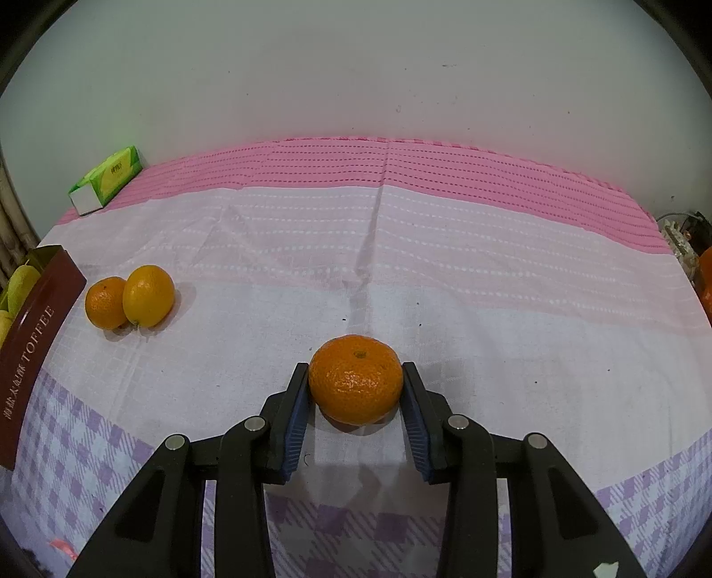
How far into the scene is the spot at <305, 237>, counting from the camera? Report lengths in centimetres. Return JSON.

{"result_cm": 19}

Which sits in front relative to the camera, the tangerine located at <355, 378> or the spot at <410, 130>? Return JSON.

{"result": "tangerine located at <355, 378>"}

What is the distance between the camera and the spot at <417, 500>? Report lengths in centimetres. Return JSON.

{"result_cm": 9}

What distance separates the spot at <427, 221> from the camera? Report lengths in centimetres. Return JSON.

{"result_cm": 20}

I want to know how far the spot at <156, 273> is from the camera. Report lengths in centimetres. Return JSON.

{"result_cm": 14}

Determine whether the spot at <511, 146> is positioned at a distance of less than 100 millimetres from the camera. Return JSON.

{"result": false}

